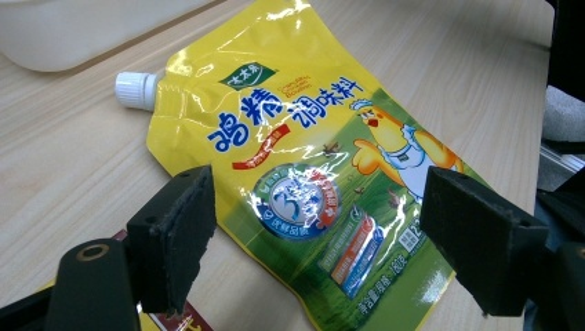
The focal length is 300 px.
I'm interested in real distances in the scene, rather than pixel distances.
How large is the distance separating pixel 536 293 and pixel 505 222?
1.7 cm

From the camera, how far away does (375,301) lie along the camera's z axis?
13.0cm

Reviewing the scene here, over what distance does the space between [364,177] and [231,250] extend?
0.08 m

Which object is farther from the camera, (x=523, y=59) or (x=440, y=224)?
(x=523, y=59)

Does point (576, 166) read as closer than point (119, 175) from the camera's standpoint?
No

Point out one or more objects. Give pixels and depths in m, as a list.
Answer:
- pouch (304, 186): 0.150 m

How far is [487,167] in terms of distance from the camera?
211mm

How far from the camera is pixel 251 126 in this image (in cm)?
16.8

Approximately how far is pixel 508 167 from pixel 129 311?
9.79 inches

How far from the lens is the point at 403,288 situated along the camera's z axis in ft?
0.44

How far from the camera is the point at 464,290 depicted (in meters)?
0.16

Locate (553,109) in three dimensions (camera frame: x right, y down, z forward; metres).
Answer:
(1.186, -0.255, 1.348)

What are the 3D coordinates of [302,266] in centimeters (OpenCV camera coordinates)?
(0.5, 4.5, 13.3)

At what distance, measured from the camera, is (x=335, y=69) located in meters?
0.21

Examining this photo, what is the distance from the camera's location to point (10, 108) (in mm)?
162

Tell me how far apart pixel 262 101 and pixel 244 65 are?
37 millimetres

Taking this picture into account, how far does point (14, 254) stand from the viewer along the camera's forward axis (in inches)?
5.00

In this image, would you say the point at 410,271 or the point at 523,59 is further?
the point at 523,59
